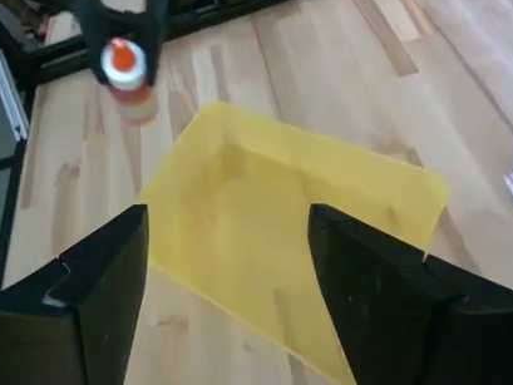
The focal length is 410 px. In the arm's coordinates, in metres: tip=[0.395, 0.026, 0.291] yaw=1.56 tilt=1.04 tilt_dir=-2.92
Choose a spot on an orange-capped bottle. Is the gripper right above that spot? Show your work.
Orange-capped bottle: at (123, 54)
Where the gripper would land: (341, 381)
Error right in the image ≈ -0.077 m
Error up in the image ≈ 0.150 m
Image right, in the arm's axes = (cos(yaw), sin(yaw)) = (cos(1.56), sin(1.56)) = (0.011, 1.000)
Image up, in the arm's axes = (-sin(yaw), cos(yaw)) = (-1.000, 0.011)
Move = error right × image right + error up × image up = -0.077 × (0.011, 1.000) + 0.150 × (-1.000, 0.011) = (-0.151, -0.075) m
Target = tip + move = (0.395, 0.026) + (-0.151, -0.075) = (0.244, -0.049) m
Length of the move = √((-0.151)² + (-0.075)²) = 0.169 m
Lined up (within 0.02 m)? 0.169 ≥ 0.02, so no
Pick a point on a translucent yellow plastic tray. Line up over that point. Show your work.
Translucent yellow plastic tray: at (248, 169)
Where the gripper would land: (341, 381)
Error right in the image ≈ -0.060 m
Error up in the image ≈ 0.218 m
Image right, in the arm's axes = (cos(yaw), sin(yaw)) = (cos(1.56), sin(1.56)) = (0.011, 1.000)
Image up, in the arm's axes = (-sin(yaw), cos(yaw)) = (-1.000, 0.011)
Move = error right × image right + error up × image up = -0.060 × (0.011, 1.000) + 0.218 × (-1.000, 0.011) = (-0.219, -0.058) m
Target = tip + move = (0.395, 0.026) + (-0.219, -0.058) = (0.176, -0.032) m
Length of the move = √((-0.219)² + (-0.058)²) = 0.227 m
Already lined up (within 0.02 m)? 0.227 ≥ 0.02, so no
